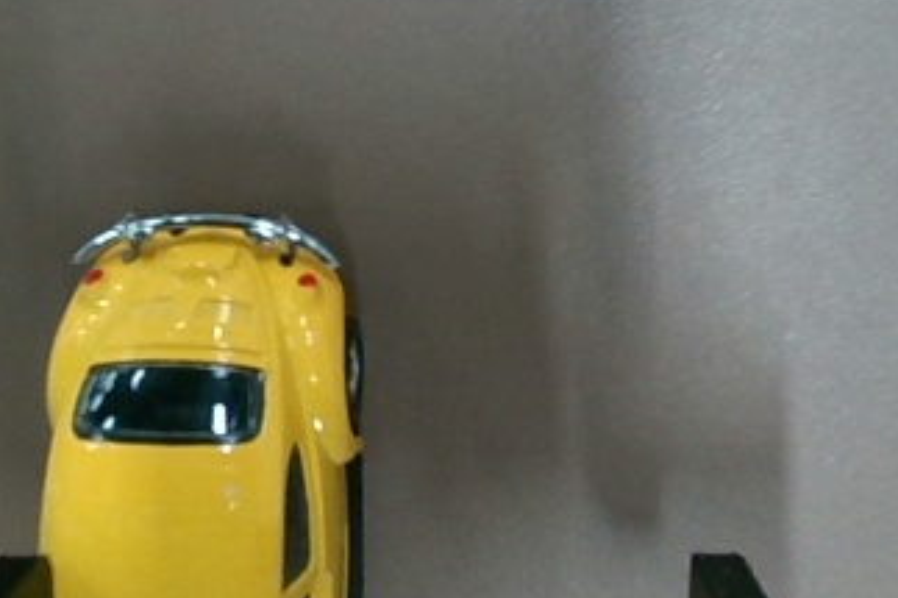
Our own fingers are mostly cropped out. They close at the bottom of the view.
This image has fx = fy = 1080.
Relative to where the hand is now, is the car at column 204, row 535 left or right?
Looks like left.
